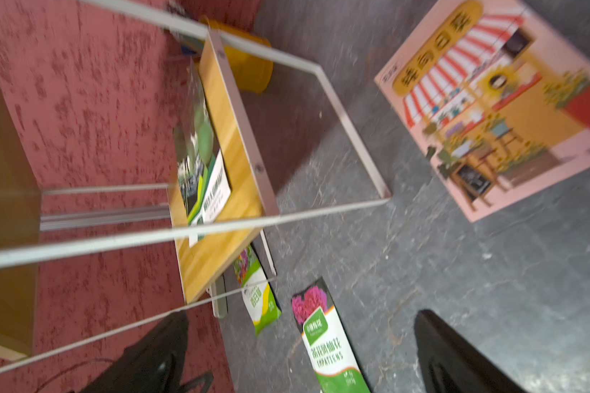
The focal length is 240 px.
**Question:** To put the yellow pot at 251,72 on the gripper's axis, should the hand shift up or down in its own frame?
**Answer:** up

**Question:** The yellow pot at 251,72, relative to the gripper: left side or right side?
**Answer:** left

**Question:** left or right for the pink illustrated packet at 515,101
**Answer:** right

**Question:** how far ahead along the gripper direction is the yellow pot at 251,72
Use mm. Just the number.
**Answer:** 403

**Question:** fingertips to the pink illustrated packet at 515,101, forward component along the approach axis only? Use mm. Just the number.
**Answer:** 132

